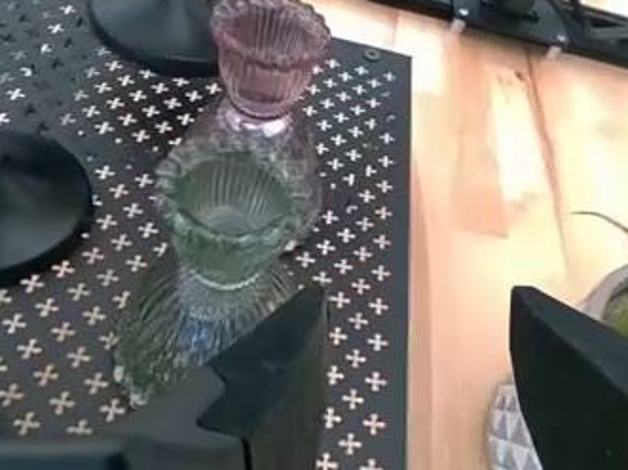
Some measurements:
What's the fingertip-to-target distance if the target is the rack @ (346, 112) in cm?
21.6 cm
